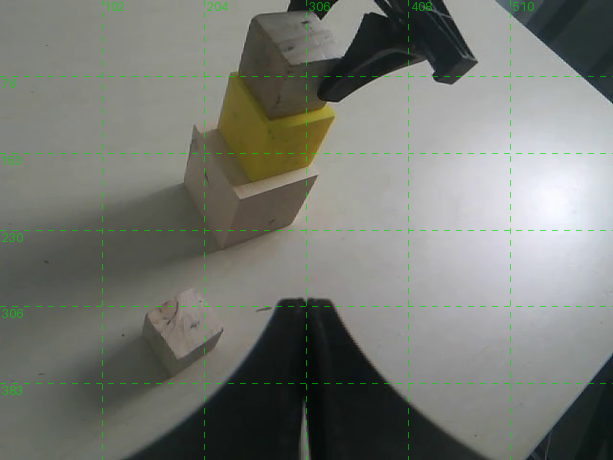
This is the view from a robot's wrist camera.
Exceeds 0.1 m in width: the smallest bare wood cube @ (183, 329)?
no
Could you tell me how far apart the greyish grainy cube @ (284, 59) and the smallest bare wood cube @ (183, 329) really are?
0.193 m
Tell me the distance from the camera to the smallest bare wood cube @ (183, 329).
0.328 m
